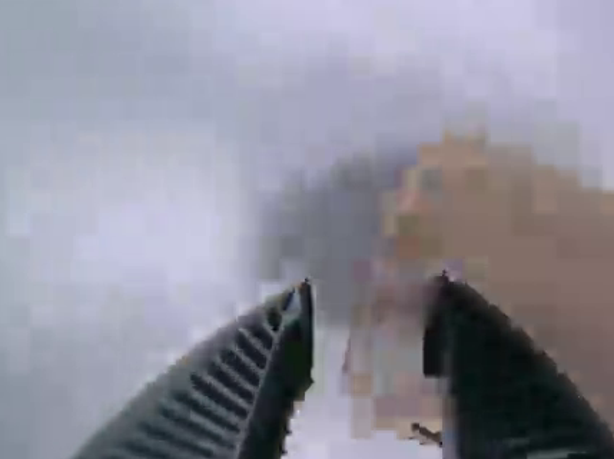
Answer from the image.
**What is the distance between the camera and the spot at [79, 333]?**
approximately 19.8 cm

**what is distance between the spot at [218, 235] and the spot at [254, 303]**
approximately 2.3 cm

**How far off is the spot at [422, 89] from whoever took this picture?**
approximately 16.7 cm

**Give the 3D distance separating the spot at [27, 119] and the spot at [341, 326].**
approximately 10.3 cm

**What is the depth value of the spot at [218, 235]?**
approximately 18.5 cm

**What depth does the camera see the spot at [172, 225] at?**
approximately 18.5 cm

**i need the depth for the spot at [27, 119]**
approximately 18.0 cm

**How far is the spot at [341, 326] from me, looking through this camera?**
approximately 18.6 cm

